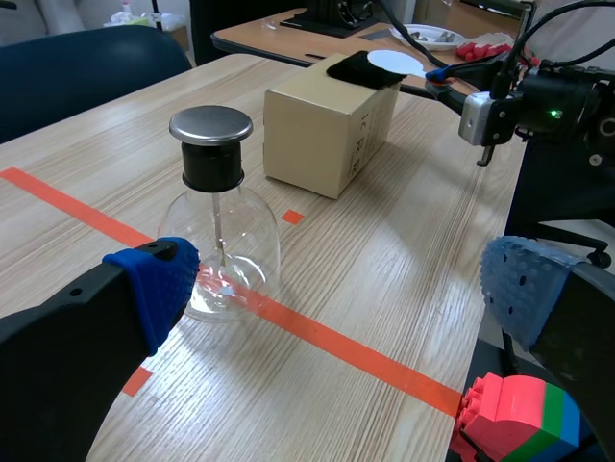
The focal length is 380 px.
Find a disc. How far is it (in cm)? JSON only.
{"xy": [396, 60], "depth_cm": 44.9}
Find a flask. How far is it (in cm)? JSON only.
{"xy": [226, 254], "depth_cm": 26.4}
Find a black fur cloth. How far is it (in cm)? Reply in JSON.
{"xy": [360, 70], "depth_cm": 42.4}
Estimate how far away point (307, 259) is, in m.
0.360
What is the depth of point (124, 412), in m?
0.246
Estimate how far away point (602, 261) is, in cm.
135.9
